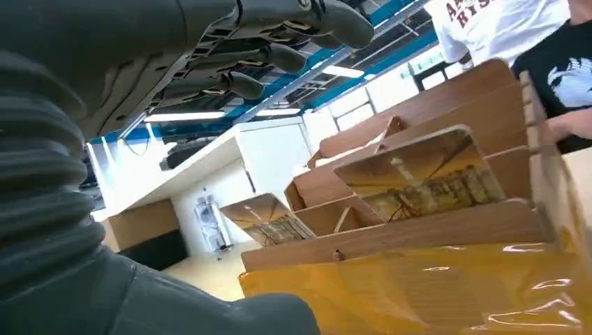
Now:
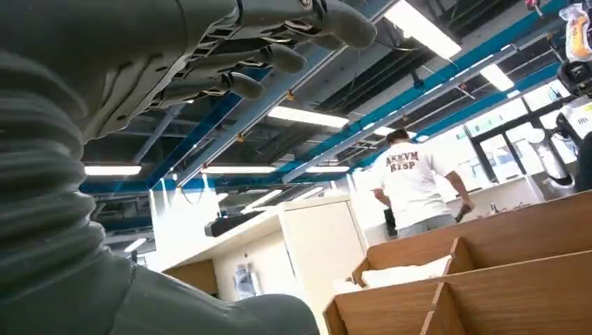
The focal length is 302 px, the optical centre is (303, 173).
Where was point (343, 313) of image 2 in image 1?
[301, 191]
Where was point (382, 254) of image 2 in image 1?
[332, 144]
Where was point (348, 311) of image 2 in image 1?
[304, 188]
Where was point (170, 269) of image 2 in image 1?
[126, 210]
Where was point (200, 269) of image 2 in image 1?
[158, 205]
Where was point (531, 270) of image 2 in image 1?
[441, 120]
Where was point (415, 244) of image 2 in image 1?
[359, 130]
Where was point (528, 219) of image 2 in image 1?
[443, 91]
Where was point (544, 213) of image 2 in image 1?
[454, 84]
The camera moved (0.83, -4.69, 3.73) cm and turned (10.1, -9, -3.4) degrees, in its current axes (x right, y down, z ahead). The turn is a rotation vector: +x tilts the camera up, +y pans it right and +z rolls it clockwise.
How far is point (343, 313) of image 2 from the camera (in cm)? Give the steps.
In image 1: (301, 191)
Lens distortion: small
With the camera's turn undone = (301, 191) rotated by (-10.1, 9, 3.4) degrees = (347, 247)
Shift in y = 247 − 313 = -66 px
Pixels from centre = 247 − 173 = 74 px
Depth = (focal length × move down − pixels from centre × move ahead) ÷ shift = (302 × (-4.69) − 74 × 3.73) ÷ (-66) = (-1416.38 − 276.02) ÷ (-66) = -1692.4 ÷ (-66) = 25.6 cm
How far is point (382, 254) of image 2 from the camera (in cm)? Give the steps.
In image 1: (332, 144)
Lens distortion: small
With the camera's turn undone = (332, 144) rotated by (-10.1, 9, 3.4) degrees = (381, 201)
Shift in y = 201 − 254 = -53 px
Pixels from centre = 201 − 173 = 28 px
Depth = (focal length × move down − pixels from centre × move ahead) ÷ shift = (302 × (-4.69) − 28 × 3.73) ÷ (-53) = (-1416.38 − 104.44) ÷ (-53) = -1520.82 ÷ (-53) = 28.7 cm
